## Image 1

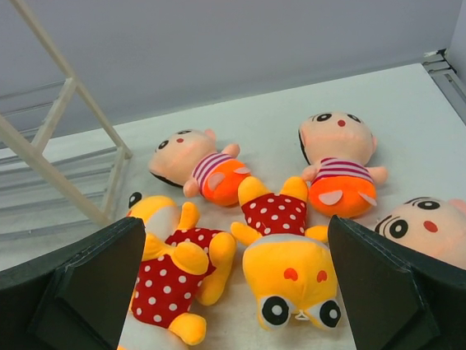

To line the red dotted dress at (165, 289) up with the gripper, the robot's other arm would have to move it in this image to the right.
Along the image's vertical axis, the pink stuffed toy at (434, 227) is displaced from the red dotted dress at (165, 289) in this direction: up.
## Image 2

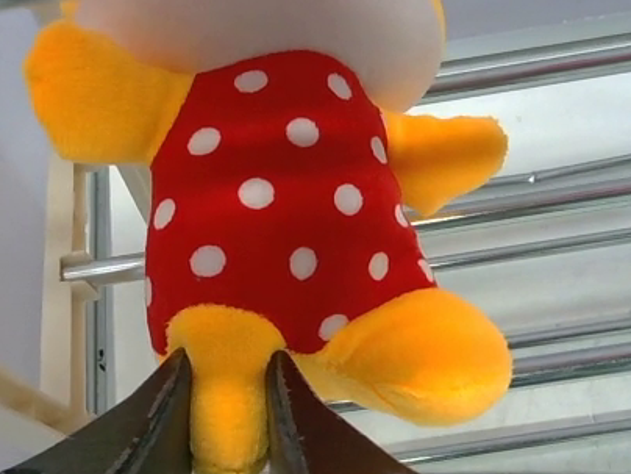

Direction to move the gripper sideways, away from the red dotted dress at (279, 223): left.
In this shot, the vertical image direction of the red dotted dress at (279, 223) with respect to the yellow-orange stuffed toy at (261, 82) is down.
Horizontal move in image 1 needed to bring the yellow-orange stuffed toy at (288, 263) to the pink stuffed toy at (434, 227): right.
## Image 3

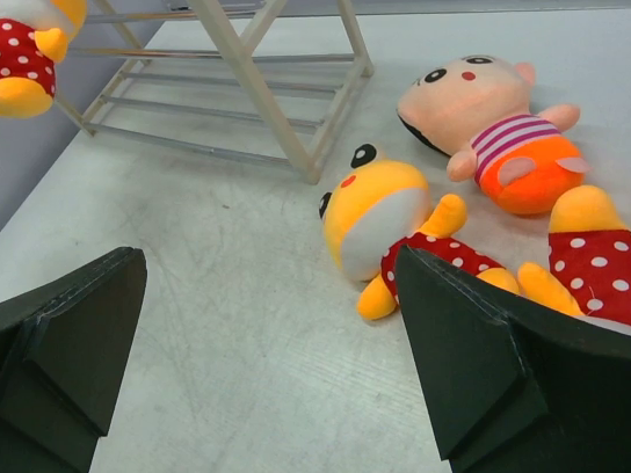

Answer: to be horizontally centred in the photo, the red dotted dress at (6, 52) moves right.
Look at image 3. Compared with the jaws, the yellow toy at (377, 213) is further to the right in the image.
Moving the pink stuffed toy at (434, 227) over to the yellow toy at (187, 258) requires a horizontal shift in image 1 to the left.
